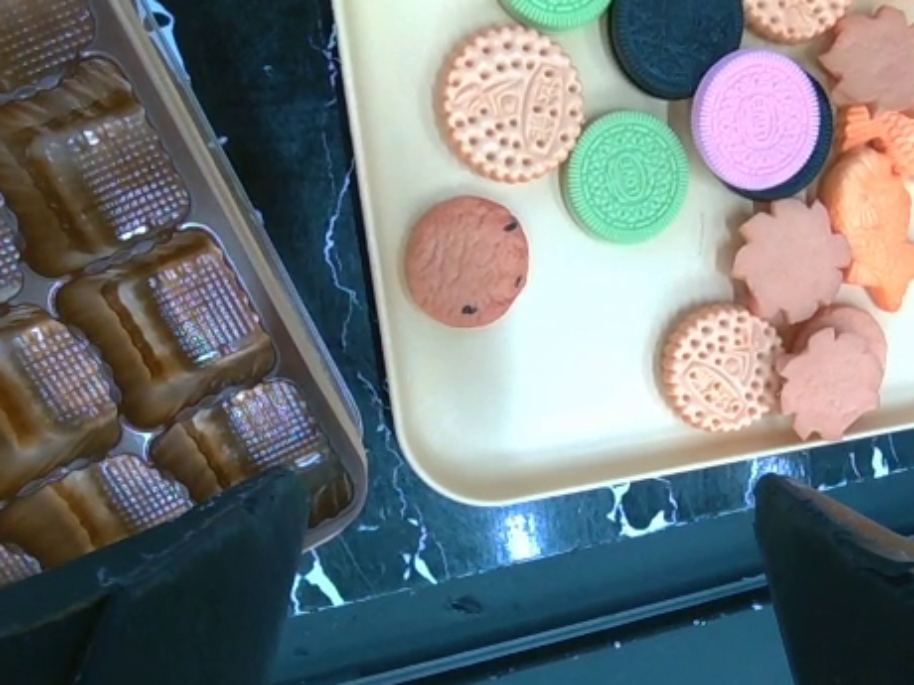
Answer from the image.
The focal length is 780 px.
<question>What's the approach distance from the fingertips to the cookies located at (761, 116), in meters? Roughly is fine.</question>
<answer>The cookies located at (761, 116) is 0.15 m ahead.</answer>
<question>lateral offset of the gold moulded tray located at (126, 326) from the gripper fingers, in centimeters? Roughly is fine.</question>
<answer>11 cm left, roughly.</answer>
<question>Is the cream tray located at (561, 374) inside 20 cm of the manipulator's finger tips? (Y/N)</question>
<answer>Y</answer>
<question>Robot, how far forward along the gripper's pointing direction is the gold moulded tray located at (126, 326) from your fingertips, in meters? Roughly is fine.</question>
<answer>Roughly 0.06 m.</answer>
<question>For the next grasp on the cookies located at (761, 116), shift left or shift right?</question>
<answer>Right, no doubt.</answer>
